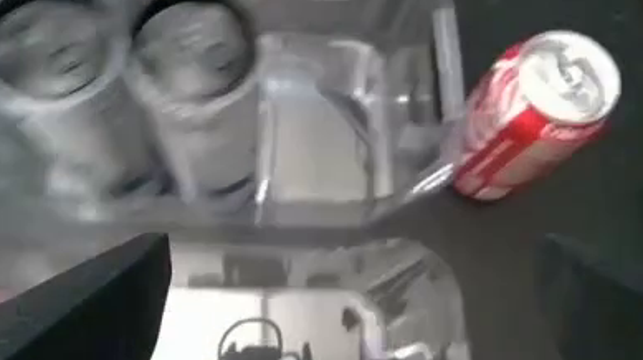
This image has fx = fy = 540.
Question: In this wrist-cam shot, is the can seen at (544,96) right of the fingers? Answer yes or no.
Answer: Yes.

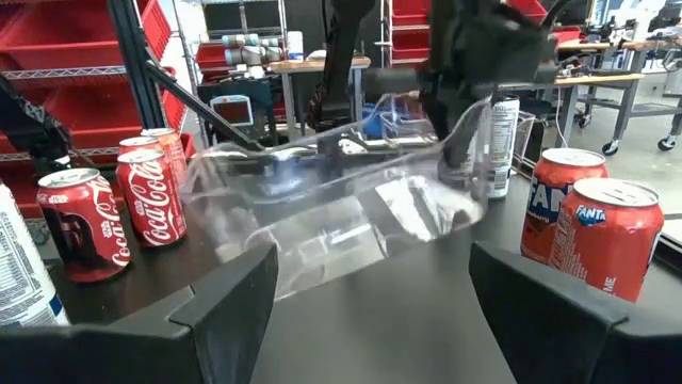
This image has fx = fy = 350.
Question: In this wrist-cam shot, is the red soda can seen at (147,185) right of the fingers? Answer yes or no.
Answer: No.

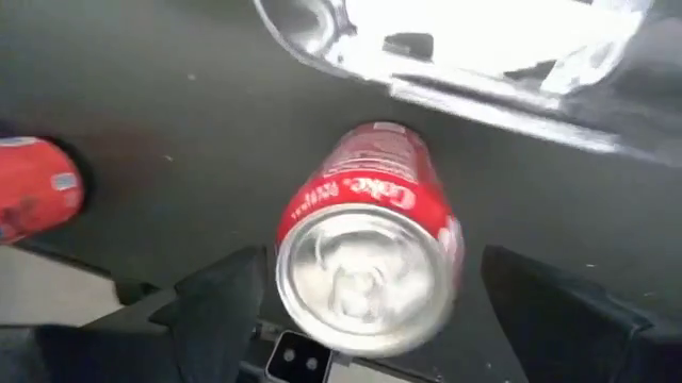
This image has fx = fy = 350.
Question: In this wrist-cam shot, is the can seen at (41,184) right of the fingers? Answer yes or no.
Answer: No.

